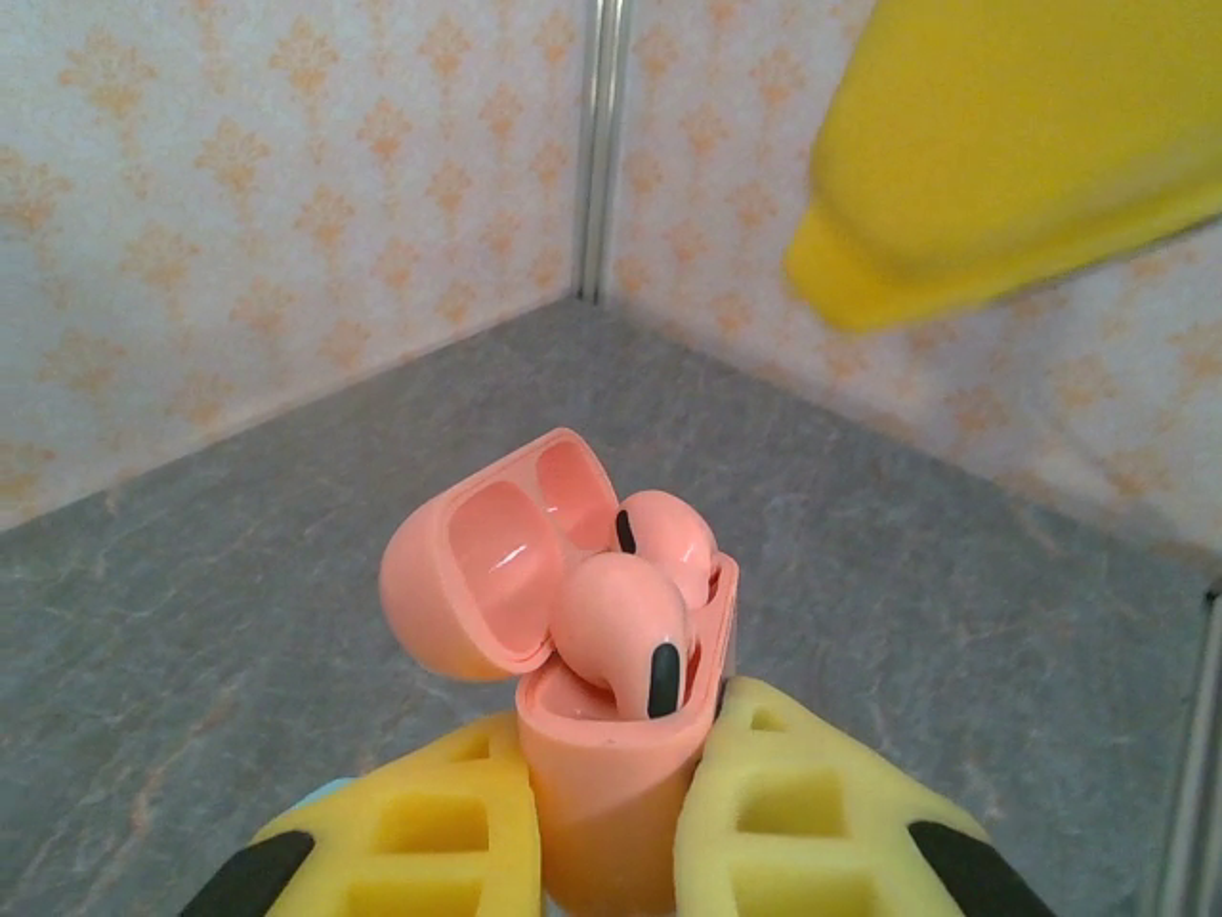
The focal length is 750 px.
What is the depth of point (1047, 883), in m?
0.398
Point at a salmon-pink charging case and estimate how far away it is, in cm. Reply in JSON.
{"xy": [478, 564], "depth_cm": 8.4}
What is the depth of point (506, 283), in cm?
87.0
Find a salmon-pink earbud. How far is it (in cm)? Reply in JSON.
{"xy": [621, 616], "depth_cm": 7.7}
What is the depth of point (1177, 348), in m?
0.604
